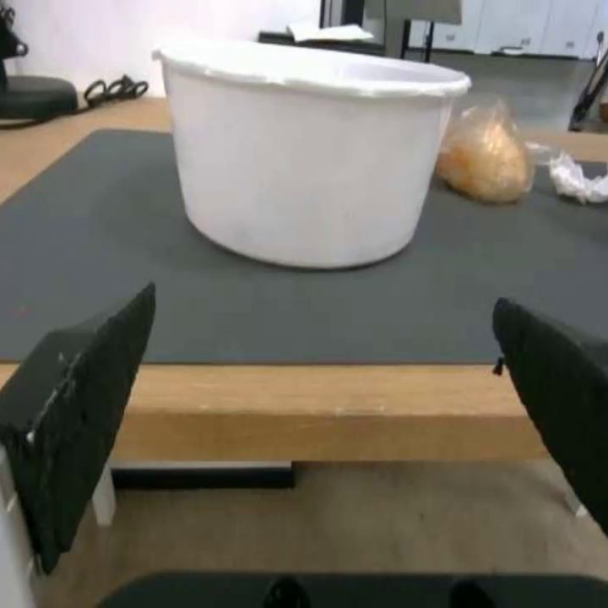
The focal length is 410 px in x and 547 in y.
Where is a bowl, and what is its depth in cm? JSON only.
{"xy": [308, 161], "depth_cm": 23.4}
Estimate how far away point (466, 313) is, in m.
0.253
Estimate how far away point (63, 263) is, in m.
0.258
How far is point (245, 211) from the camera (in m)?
0.255
